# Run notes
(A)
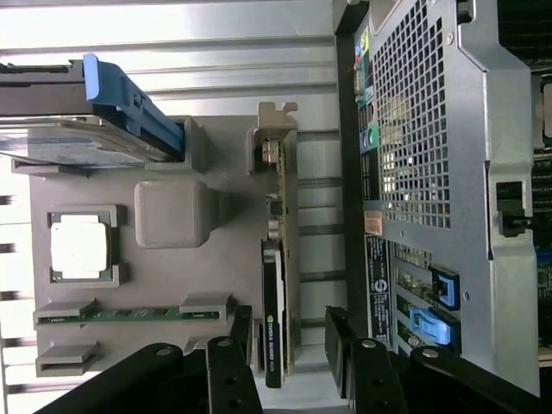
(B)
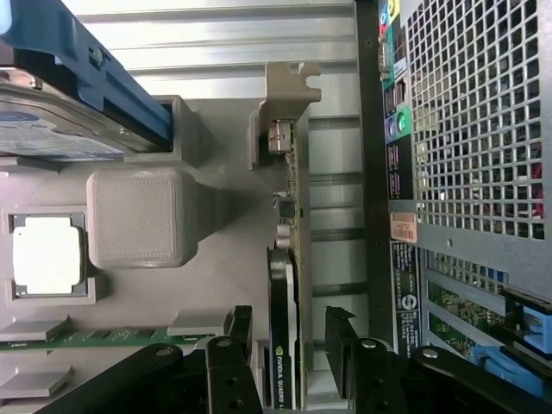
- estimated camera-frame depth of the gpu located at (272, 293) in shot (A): 20.7 centimeters
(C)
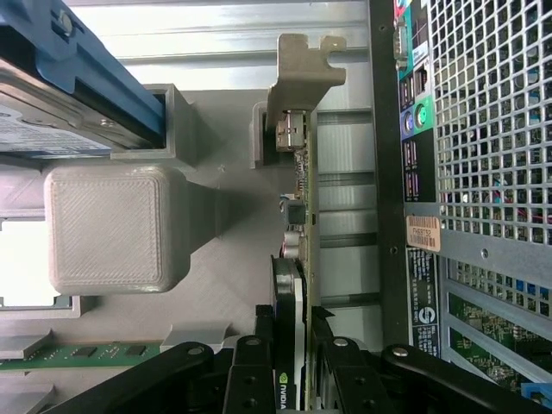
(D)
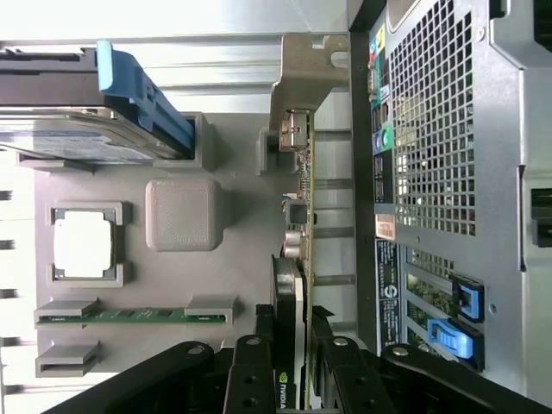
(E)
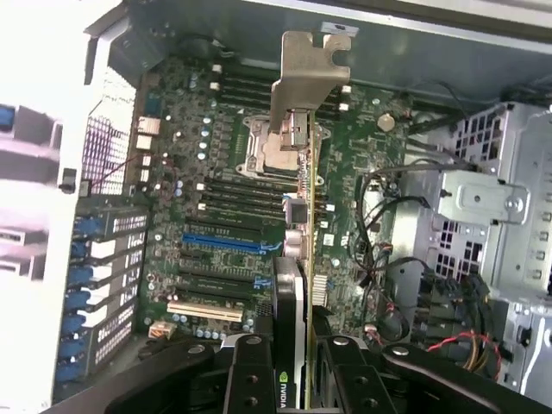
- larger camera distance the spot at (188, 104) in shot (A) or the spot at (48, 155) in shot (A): the spot at (188, 104) in shot (A)
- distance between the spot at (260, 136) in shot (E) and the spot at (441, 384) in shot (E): 33.6 centimeters
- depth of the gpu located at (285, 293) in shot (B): 16.1 centimeters
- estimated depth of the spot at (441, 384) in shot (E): 8.5 centimeters
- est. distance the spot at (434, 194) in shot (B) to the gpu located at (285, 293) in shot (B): 8.8 centimeters
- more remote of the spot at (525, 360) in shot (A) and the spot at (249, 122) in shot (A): the spot at (249, 122) in shot (A)
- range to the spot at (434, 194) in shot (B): 16.7 centimeters
